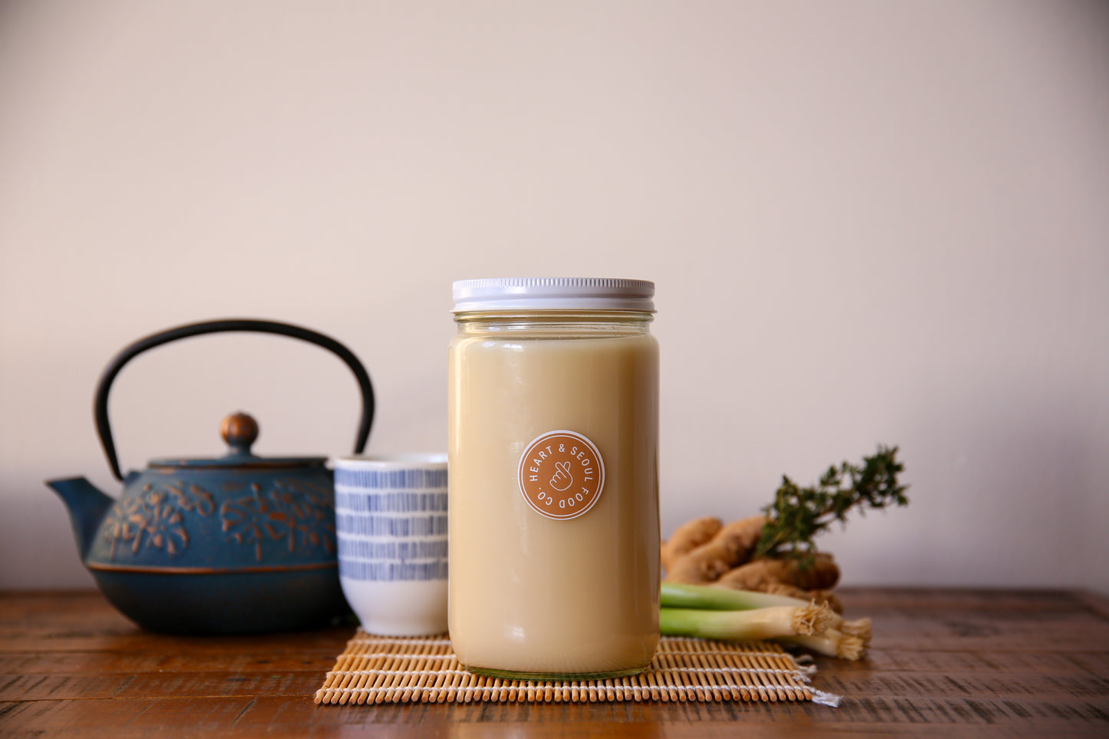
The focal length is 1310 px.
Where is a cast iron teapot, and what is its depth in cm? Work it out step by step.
Position in the image: (216, 522)
Opposite edges: (95, 579), (368, 435)
Span in pixels = √((368 − 95)² + (579 − 435)²) = 309 px
Actual span ≈ 15.7 cm
Distance = focal length × actual span / span in pixels = 1310 × 15.7 / 309 = 66.6 cm
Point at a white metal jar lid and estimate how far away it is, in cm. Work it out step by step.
Position in the image: (552, 293)
Opposite edges: (455, 293), (652, 293)
Span in pixels = 652 − 455 = 197 px
Actual span ≈ 8.5 cm
Distance = focal length × actual span / span in pixels = 1310 × 8.5 / 197 = 56.5 cm
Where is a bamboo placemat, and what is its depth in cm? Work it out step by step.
Position in the image: (658, 681)
Opposite edges: (329, 672), (835, 699)
Span in pixels = √((835 − 329)² + (699 − 672)²) = 507 px
Actual span ≈ 22.4 cm
Distance = focal length × actual span / span in pixels = 1310 × 22.4 / 507 = 57.9 cm
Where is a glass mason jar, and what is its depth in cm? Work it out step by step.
Position in the image: (555, 478)
Opposite edges: (555, 278), (555, 678)
Span in pixels = 678 − 278 = 400 px
Actual span ≈ 17.1 cm
Distance = focal length × actual span / span in pixels = 1310 × 17.1 / 400 = 56.0 cm
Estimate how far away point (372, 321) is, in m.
0.838
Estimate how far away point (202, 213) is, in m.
0.844
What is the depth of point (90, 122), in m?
0.846
